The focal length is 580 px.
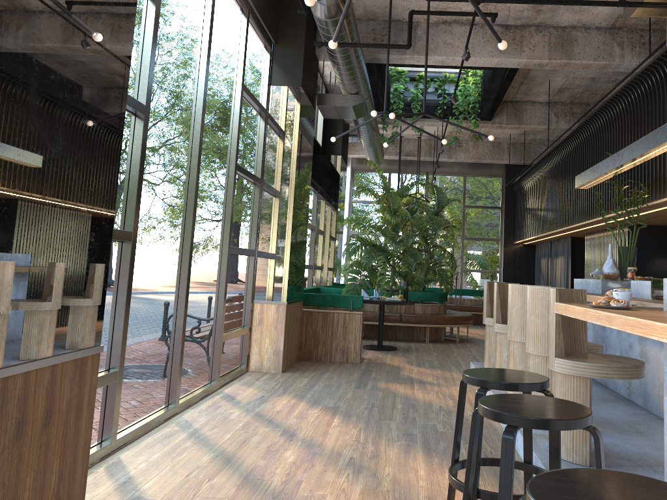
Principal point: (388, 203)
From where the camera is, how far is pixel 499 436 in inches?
168

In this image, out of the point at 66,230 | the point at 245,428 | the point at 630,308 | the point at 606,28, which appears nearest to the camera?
the point at 66,230

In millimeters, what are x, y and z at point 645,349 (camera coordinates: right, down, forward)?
(2155, 1219, 4842)

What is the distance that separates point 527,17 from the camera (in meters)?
7.31

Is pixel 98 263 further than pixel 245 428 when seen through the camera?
No

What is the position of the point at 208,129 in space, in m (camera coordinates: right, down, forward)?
(-1.57, -0.64, 5.02)

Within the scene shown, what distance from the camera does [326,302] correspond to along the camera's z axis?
749 cm

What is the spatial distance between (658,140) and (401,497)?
3465mm

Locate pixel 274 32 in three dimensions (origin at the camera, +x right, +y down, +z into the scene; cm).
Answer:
(-134, -201, 677)

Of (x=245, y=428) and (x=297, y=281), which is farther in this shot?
(x=297, y=281)

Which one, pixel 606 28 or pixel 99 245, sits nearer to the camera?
pixel 99 245

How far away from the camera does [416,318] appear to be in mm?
9759

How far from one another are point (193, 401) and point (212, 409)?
0.25m

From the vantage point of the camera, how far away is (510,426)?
1.99 metres

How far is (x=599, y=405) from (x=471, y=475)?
2999 millimetres

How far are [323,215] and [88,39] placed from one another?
27.2ft

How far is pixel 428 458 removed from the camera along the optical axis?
12.1ft

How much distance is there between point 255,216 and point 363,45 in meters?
2.33

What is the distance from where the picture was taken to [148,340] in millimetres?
4041

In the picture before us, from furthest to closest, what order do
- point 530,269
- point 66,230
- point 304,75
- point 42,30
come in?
point 530,269
point 304,75
point 66,230
point 42,30

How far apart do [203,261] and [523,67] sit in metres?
4.92

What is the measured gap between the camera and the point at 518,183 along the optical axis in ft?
45.5

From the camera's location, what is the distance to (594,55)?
7448 mm
